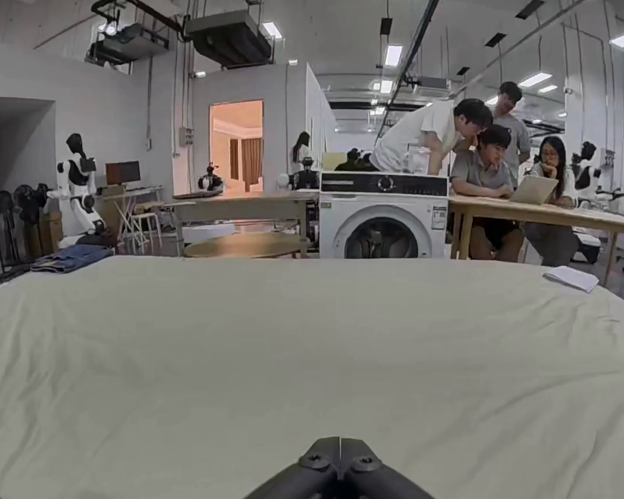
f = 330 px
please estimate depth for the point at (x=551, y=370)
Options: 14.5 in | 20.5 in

14.5 in

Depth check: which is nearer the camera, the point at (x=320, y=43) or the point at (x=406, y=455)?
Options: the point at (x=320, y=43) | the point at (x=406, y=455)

the point at (x=406, y=455)

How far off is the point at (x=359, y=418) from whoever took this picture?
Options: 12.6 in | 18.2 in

12.6 in

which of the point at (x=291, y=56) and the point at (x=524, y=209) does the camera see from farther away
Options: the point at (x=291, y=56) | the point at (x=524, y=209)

the point at (x=291, y=56)

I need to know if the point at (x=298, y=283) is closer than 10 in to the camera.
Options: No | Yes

No

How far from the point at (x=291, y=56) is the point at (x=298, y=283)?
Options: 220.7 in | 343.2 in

343.2 in

